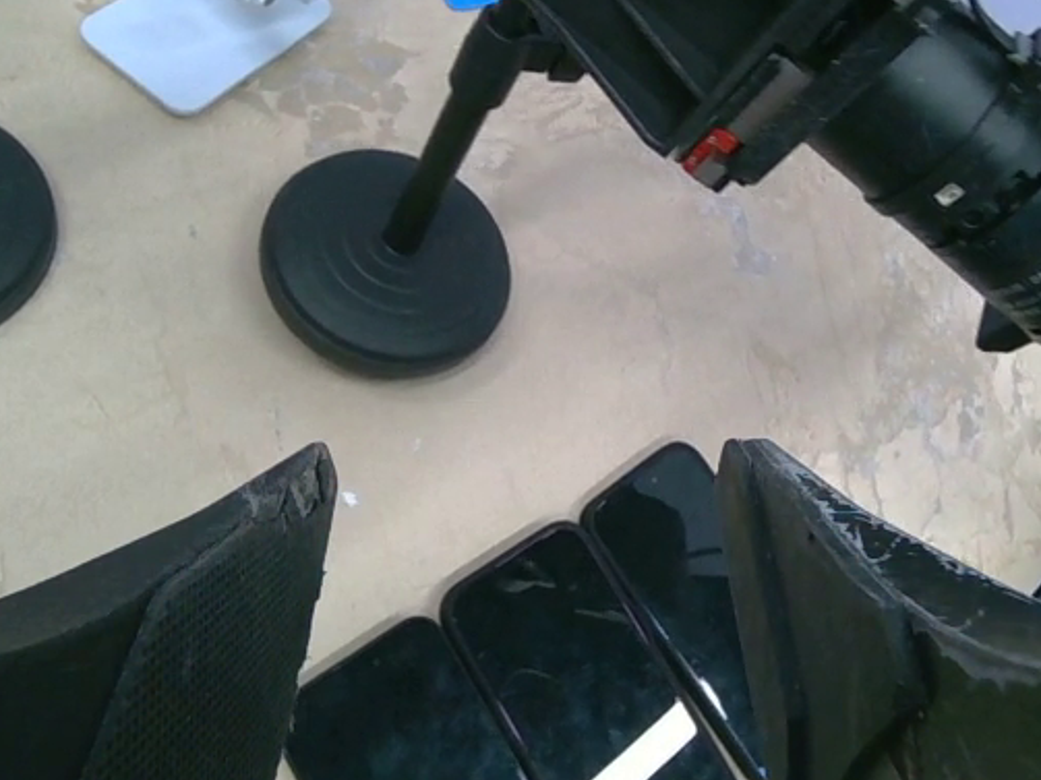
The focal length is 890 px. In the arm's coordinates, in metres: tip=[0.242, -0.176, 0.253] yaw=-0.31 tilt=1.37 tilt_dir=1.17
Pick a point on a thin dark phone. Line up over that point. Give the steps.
Thin dark phone: at (537, 621)
Spot straight below the gripper: (321, 665)
Error right in the picture ≈ 0.084 m
Error up in the picture ≈ 0.021 m
Picture right, in the arm's axes = (cos(yaw), sin(yaw)) = (cos(-0.31), sin(-0.31)) = (0.952, -0.305)
Picture up, in the arm's axes = (-sin(yaw), cos(yaw)) = (0.305, 0.952)
Move = error right * picture right + error up * picture up = 0.084 * (0.952, -0.305) + 0.021 * (0.305, 0.952) = (0.086, -0.006) m
Target = tip + move = (0.242, -0.176) + (0.086, -0.006) = (0.328, -0.182) m
Length of the move = sqrt(0.086^2 + (-0.006)^2) = 0.086 m
Lined up before moving (within 0.02 m)? 0.086 >= 0.02, so no
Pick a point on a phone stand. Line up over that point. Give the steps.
Phone stand: at (214, 17)
Spot straight below the gripper: (321, 665)
Error right in the picture ≈ -0.097 m
Error up in the picture ≈ 0.288 m
Picture right, in the arm's axes = (cos(yaw), sin(yaw)) = (cos(-0.31), sin(-0.31)) = (0.952, -0.305)
Picture up, in the arm's axes = (-sin(yaw), cos(yaw)) = (0.305, 0.952)
Move = error right * picture right + error up * picture up = -0.097 * (0.952, -0.305) + 0.288 * (0.305, 0.952) = (-0.005, 0.304) m
Target = tip + move = (0.242, -0.176) + (-0.005, 0.304) = (0.237, 0.128) m
Length of the move = sqrt((-0.005)^2 + 0.304^2) = 0.304 m
Lined up before moving (within 0.02 m)? 0.304 >= 0.02, so no
